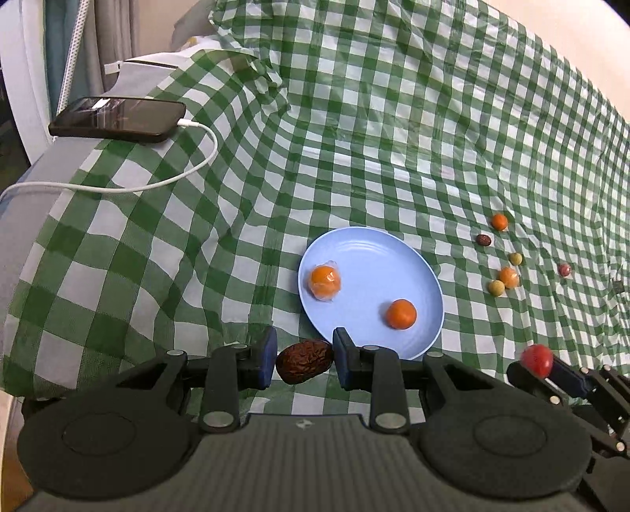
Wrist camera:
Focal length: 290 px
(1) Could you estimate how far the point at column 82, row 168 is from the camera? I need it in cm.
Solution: 19.5
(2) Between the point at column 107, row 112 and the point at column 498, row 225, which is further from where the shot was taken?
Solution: point at column 498, row 225
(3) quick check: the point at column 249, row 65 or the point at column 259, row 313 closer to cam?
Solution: point at column 259, row 313
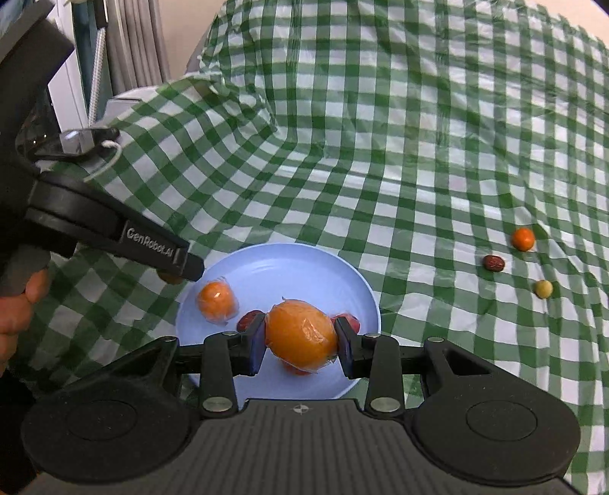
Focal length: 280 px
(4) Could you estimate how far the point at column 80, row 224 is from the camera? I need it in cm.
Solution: 7.7
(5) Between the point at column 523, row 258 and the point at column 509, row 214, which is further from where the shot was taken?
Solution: point at column 509, row 214
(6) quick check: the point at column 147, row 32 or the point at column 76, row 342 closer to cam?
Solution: point at column 76, row 342
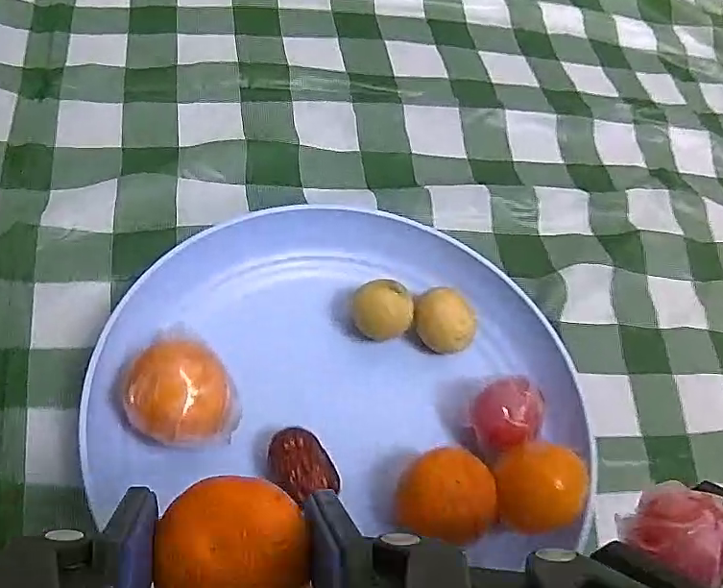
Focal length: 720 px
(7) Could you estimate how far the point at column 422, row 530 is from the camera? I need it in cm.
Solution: 24.2
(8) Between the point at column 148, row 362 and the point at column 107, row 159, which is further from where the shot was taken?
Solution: point at column 107, row 159
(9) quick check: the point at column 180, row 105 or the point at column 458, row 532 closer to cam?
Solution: point at column 458, row 532
